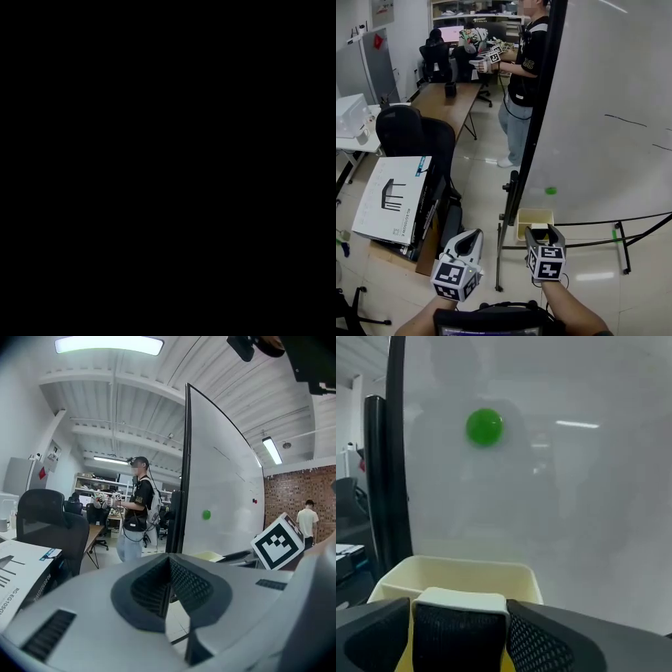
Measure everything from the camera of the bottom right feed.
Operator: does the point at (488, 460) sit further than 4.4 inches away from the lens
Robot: Yes
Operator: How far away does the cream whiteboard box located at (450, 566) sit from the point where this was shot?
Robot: 5.7 inches
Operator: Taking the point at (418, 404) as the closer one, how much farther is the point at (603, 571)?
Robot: 0.8 inches
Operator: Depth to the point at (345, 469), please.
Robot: 48.6 inches
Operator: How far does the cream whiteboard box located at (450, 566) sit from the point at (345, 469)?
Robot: 77.4 inches
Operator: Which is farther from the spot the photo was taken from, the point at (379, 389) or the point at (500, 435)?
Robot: The point at (379, 389)
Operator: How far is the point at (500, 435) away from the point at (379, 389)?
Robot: 124.8 inches
